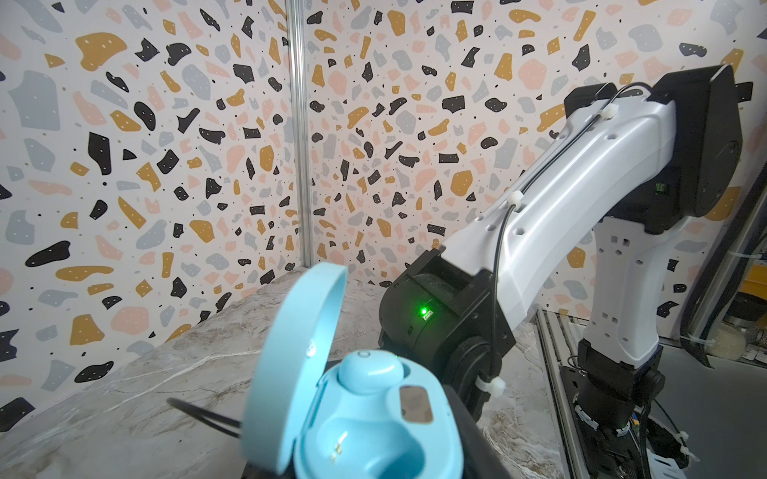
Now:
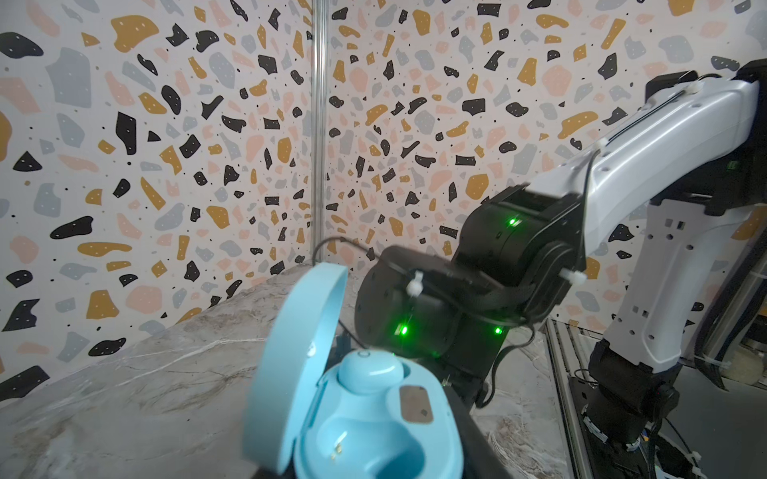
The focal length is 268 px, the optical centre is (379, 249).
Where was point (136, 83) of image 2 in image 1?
[106, 102]
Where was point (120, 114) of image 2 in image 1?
[92, 134]
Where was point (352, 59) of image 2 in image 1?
[330, 62]
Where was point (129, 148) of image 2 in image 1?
[104, 168]
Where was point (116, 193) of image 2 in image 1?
[93, 215]
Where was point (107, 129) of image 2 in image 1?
[78, 151]
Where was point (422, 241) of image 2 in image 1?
[411, 240]
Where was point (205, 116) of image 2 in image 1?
[182, 130]
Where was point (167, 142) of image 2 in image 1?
[144, 159]
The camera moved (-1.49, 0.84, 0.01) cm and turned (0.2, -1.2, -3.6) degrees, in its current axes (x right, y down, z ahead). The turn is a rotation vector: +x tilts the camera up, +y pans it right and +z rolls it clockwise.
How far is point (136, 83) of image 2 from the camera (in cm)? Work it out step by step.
Match in image 1: (106, 102)
Lens distortion: small, but non-square pixels can throw off triangulation
Depth by eye ≈ 42.9 cm
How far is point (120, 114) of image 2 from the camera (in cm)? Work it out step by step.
Match in image 1: (92, 134)
Lens distortion: small
With the camera's turn undone = (92, 134) rotated by (-0.2, 1.2, 3.6) degrees = (112, 120)
Parallax in x = 112 - 120 = -8 px, too small to triangulate
Depth by eye ≈ 42.0 cm
